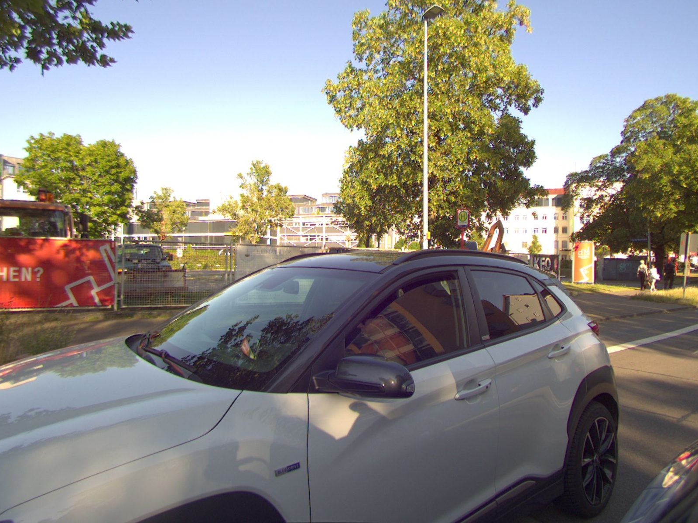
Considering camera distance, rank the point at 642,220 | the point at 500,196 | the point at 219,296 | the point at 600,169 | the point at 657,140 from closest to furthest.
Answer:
the point at 219,296 < the point at 500,196 < the point at 657,140 < the point at 642,220 < the point at 600,169

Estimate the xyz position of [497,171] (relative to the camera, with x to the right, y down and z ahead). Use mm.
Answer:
(5397, -3165, 16105)

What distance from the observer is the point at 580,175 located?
1580 inches

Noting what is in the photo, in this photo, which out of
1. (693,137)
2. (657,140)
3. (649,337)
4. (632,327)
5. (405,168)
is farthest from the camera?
(693,137)

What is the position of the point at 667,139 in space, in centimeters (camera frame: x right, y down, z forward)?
(1664, -617, 2355)

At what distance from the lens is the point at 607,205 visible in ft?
130

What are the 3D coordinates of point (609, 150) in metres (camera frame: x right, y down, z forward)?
(23.37, -9.60, 40.12)

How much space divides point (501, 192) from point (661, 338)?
1022cm

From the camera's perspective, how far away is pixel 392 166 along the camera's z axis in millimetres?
16380

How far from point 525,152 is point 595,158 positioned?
29.9 meters

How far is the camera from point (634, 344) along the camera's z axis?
8483 mm

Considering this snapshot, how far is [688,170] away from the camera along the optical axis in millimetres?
21026

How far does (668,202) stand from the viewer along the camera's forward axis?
2335 centimetres

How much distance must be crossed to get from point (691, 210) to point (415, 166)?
15684 mm

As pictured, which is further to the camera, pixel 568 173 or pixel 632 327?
pixel 568 173

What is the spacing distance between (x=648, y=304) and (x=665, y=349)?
33.2 ft

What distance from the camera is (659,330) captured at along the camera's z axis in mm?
10648

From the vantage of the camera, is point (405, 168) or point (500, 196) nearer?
point (405, 168)

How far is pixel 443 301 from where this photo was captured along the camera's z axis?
356 cm

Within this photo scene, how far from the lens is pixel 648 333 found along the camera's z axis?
10.1 metres

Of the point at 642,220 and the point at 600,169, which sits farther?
the point at 600,169

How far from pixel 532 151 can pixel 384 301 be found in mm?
13936

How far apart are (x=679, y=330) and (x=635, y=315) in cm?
338
